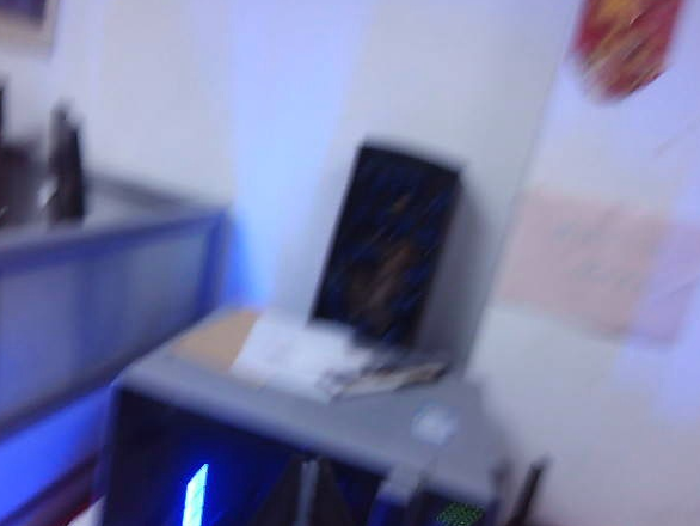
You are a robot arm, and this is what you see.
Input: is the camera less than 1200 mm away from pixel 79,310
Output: yes
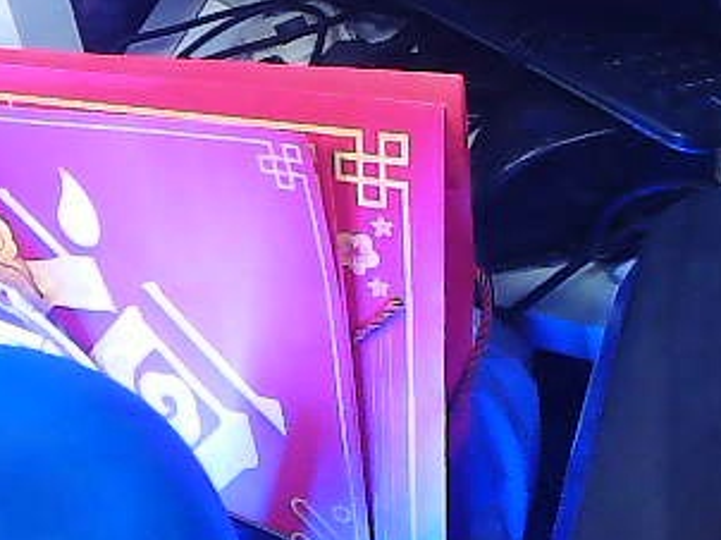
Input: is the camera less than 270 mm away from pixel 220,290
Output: no
